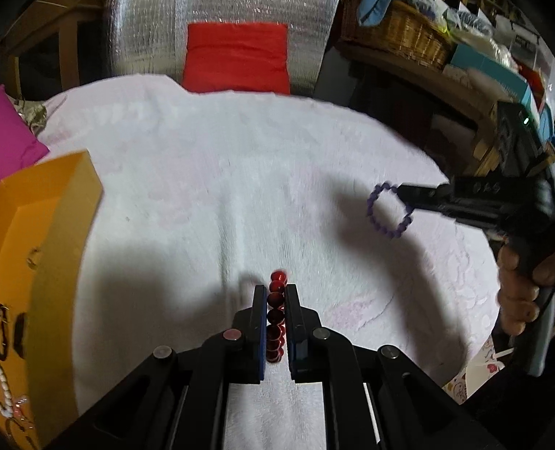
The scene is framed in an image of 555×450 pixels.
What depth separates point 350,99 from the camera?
1.02 meters

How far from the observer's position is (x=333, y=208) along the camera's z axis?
260 mm

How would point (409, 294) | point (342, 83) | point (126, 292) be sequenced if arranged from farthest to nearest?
1. point (342, 83)
2. point (409, 294)
3. point (126, 292)

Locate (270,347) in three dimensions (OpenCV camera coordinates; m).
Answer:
(-0.004, 0.069, 0.113)

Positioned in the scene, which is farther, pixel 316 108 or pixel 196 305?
pixel 316 108

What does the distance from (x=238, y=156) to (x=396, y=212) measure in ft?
0.78

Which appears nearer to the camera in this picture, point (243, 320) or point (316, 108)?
point (243, 320)

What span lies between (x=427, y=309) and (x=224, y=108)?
514mm

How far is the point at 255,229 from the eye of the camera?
21.8cm

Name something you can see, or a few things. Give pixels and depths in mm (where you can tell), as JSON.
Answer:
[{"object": "white-pink tablecloth", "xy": [236, 188], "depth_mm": 253}, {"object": "red bead bracelet", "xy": [276, 313]}, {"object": "silver padded panel", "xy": [217, 5]}, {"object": "open orange jewelry box", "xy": [35, 275]}, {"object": "wicker basket", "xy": [400, 35]}, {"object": "red cushion", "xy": [236, 63], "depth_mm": 637}]

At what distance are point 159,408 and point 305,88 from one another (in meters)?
1.16

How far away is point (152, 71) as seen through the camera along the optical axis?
0.70 meters

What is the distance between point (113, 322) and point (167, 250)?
3.28 inches

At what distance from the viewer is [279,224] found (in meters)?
0.23

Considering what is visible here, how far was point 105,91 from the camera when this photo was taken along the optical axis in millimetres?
390

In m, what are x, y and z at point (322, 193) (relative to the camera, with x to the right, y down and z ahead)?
(0.056, -0.039, 0.274)

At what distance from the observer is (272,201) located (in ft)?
0.81

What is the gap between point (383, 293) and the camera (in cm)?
19.4
